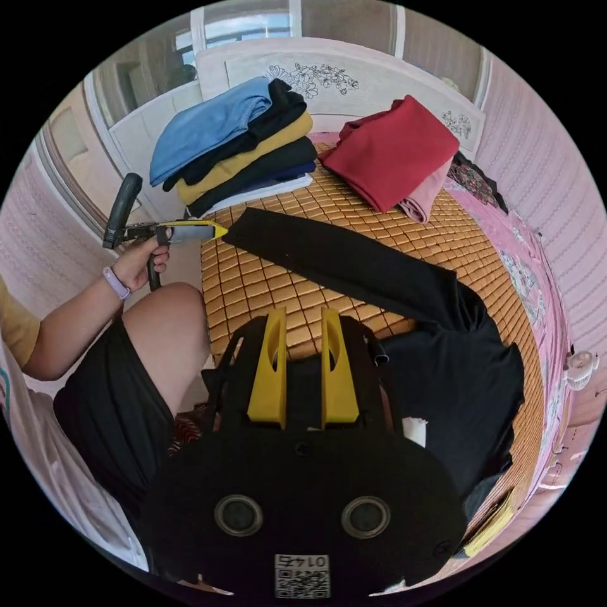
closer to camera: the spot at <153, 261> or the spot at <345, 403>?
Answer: the spot at <345, 403>
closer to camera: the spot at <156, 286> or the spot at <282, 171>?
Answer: the spot at <156, 286>
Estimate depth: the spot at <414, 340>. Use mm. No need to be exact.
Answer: 237 mm
